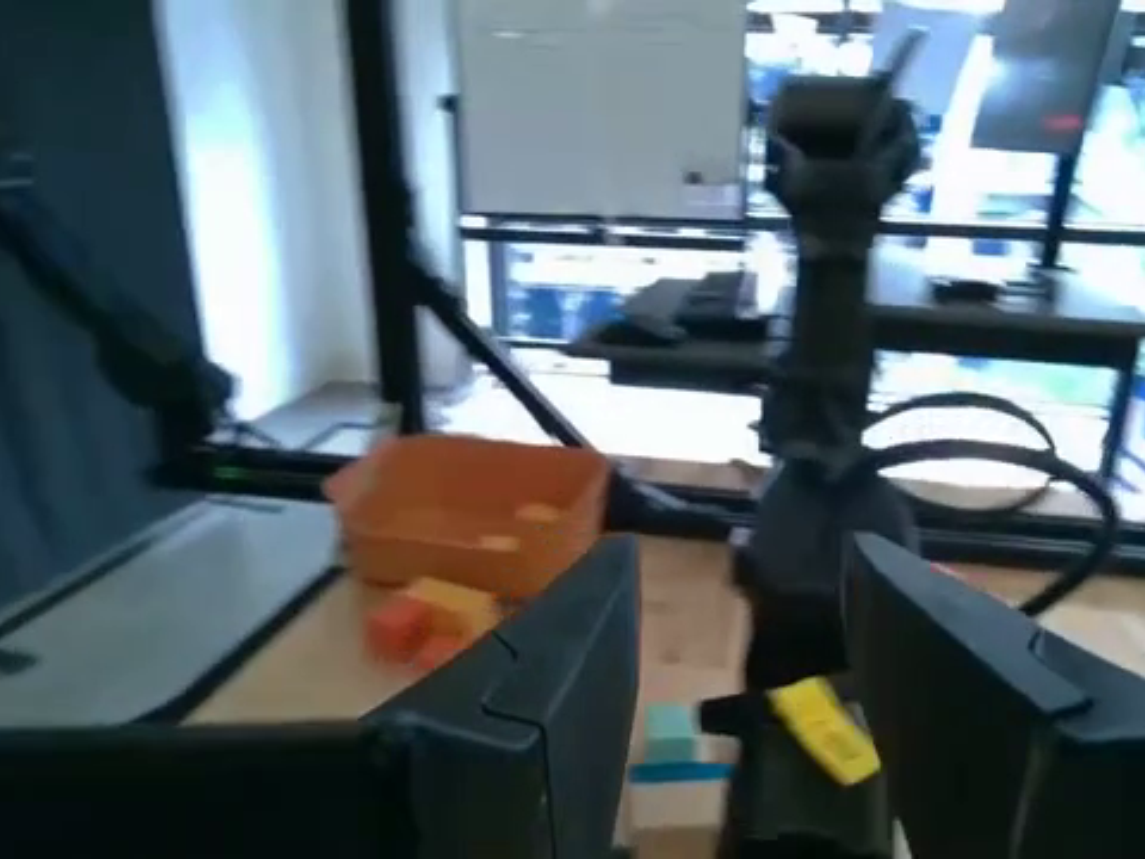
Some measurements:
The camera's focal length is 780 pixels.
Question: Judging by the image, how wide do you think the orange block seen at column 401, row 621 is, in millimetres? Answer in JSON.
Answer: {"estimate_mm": 41}

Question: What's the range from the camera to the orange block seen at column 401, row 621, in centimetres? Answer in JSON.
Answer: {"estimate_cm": 51.8}

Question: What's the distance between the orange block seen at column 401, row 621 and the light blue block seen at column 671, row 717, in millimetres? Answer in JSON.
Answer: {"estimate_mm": 202}

